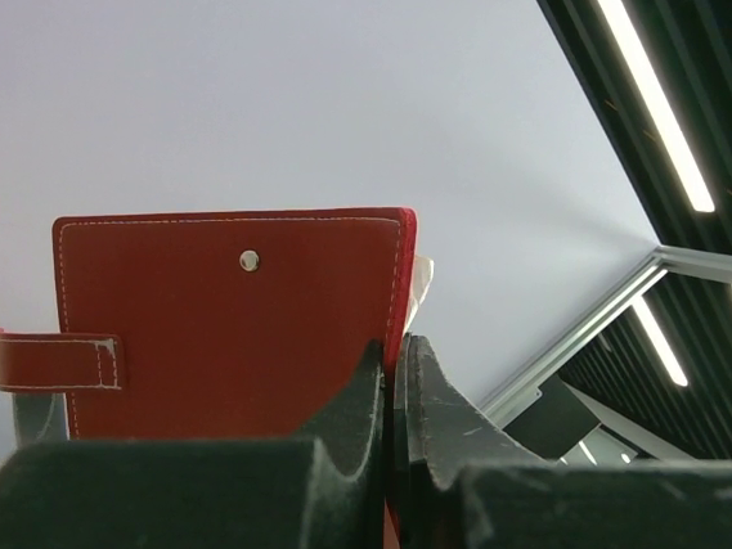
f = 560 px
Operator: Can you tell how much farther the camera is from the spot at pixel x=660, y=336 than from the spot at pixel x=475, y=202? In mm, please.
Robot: 2711 mm
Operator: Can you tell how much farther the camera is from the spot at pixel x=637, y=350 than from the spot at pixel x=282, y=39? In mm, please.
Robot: 3319 mm
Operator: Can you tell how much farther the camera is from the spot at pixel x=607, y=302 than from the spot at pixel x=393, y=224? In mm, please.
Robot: 778 mm
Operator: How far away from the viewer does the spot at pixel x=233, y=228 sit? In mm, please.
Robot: 153 mm
